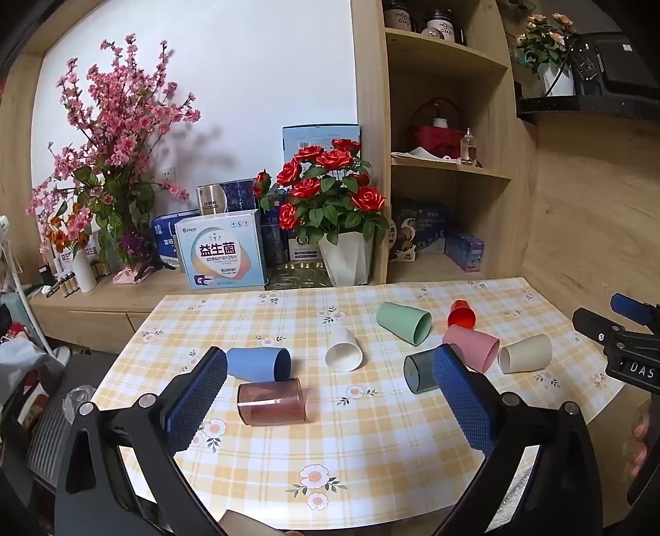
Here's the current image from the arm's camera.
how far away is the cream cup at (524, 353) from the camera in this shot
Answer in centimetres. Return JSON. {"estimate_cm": 35.1}
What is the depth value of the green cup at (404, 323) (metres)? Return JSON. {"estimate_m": 0.474}
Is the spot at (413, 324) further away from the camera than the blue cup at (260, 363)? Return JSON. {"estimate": true}
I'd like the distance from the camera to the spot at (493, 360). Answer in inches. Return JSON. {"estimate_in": 16.1}
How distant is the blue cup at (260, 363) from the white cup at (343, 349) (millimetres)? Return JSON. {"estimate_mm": 144}
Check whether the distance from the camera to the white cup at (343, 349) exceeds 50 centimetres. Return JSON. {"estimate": false}
